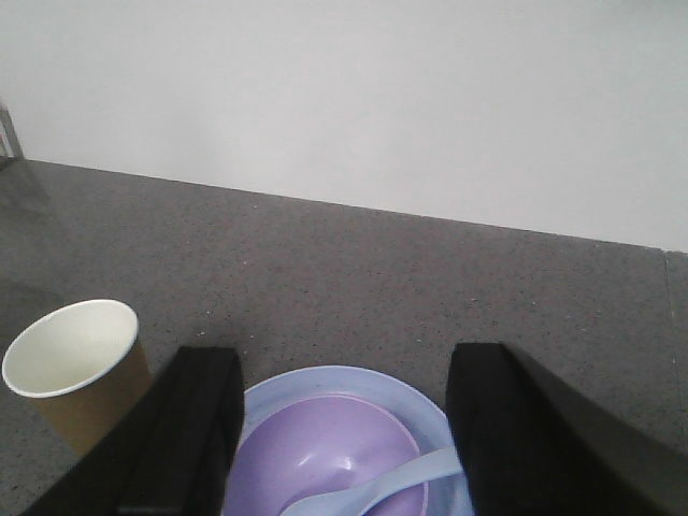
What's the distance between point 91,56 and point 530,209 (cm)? Approximately 63.6cm
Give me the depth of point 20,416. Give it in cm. Approximately 48.3cm
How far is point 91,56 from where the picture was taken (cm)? Approximately 75.6cm
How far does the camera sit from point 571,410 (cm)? Approximately 8.5cm
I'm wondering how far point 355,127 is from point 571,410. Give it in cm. Approximately 59.5cm
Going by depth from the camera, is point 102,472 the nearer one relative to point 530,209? Yes
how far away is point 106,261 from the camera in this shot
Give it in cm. Approximately 67.0cm
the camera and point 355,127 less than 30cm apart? No
